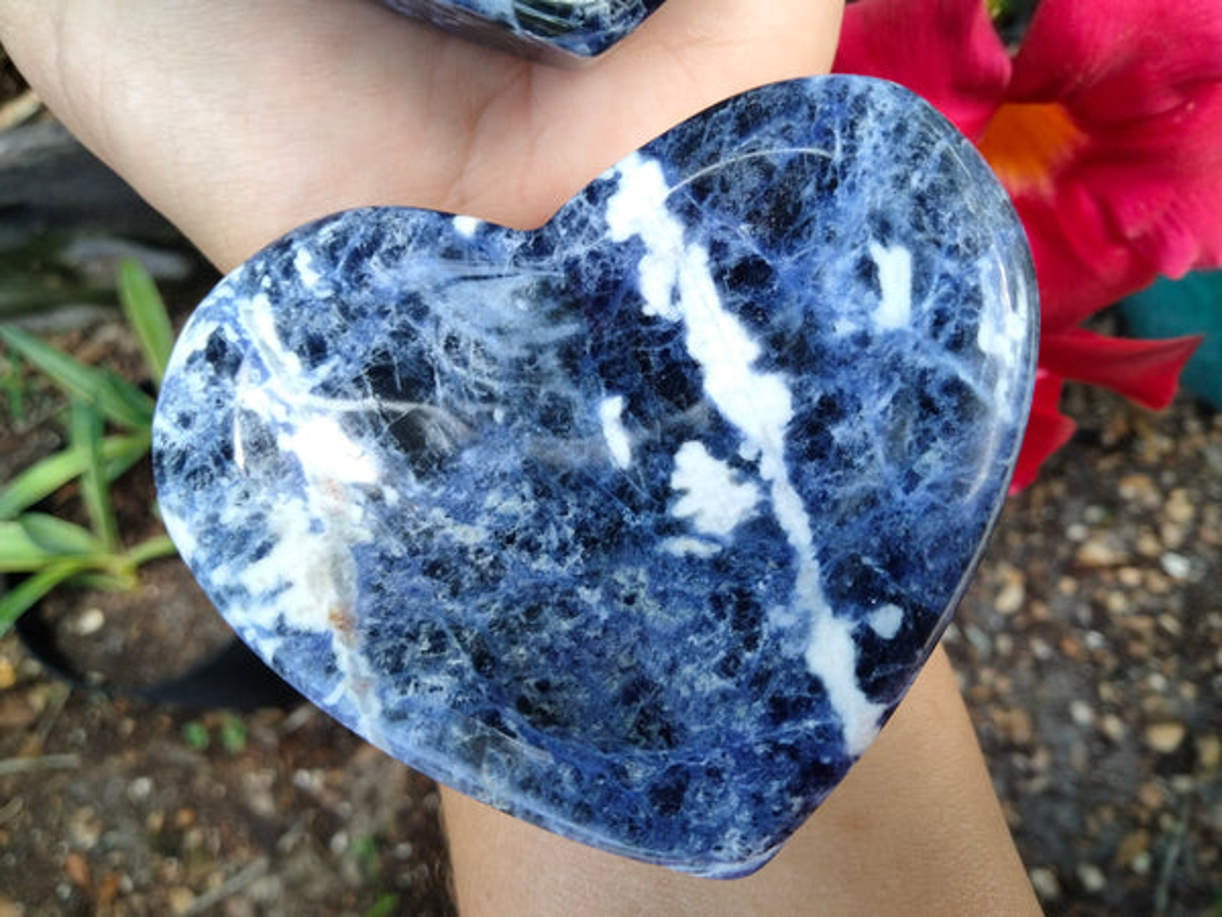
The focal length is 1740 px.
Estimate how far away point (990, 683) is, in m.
0.435
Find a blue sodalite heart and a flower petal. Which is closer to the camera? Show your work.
Blue sodalite heart: at (620, 463), depth ≈ 28.6 cm
Flower petal: at (1119, 363), depth ≈ 34.1 cm
Comparison: 28.6 < 34.1
Closer: blue sodalite heart
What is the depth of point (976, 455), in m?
0.283
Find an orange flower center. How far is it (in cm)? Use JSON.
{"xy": [1029, 143], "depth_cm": 35.0}
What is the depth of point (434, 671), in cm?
28.6
